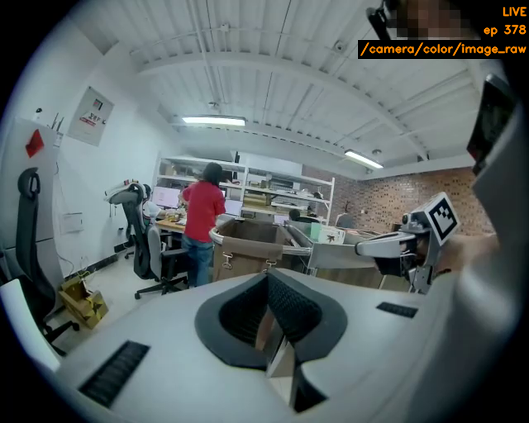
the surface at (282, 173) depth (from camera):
8.3 feet
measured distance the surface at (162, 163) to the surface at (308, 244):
10.6 feet
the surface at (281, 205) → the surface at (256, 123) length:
6.1 feet
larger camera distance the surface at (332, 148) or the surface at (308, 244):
the surface at (332, 148)
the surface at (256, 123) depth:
7.9 feet
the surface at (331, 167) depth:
11.0 feet
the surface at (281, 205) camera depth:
7.9 feet
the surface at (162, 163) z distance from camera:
7.2 feet
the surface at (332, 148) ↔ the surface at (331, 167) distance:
2.5 feet
